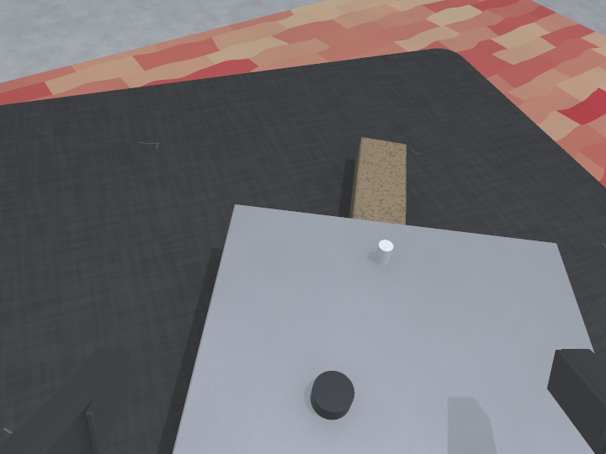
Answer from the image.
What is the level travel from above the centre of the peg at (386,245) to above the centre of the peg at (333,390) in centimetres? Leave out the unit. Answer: 6
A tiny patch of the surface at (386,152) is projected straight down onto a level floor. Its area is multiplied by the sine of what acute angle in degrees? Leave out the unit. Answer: 90
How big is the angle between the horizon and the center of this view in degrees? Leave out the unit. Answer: 49
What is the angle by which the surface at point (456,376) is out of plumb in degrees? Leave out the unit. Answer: 90
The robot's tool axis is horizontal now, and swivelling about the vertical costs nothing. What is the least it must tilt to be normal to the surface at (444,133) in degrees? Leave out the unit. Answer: 90
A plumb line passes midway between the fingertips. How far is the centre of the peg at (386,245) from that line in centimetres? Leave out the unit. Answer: 6
